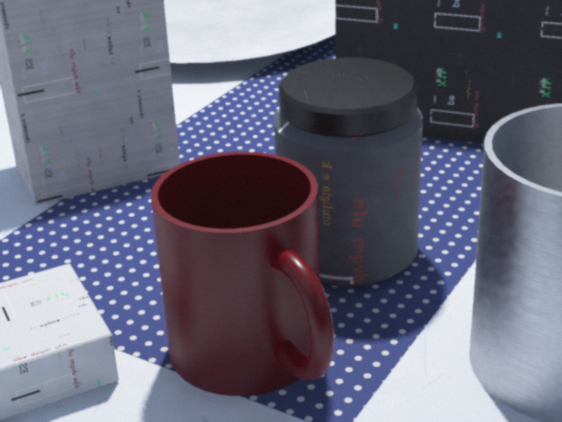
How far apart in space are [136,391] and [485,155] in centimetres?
19.1

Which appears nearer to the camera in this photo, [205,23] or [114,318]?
[114,318]

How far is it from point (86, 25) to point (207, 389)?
0.778 ft

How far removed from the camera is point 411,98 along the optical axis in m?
0.486

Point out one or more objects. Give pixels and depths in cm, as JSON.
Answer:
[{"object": "jar", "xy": [356, 162], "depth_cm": 48.1}]

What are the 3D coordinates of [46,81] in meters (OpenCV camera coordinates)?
(-0.137, -0.076, 0.580)

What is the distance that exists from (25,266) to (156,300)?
0.281 feet

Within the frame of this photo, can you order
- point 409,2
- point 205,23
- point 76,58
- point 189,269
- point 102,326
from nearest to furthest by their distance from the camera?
point 189,269 < point 102,326 < point 76,58 < point 409,2 < point 205,23

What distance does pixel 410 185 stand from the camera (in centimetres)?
50.4

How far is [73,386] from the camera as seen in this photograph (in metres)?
0.454

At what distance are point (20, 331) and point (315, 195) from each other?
5.90 inches

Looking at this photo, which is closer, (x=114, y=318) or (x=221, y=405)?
(x=221, y=405)

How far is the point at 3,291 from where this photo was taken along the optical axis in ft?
1.588

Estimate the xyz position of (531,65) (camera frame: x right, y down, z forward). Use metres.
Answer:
(0.158, -0.092, 0.625)

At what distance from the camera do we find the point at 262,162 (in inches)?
18.50

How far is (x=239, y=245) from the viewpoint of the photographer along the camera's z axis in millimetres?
412

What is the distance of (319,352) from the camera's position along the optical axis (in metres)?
0.407

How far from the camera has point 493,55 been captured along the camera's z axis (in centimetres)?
63.1
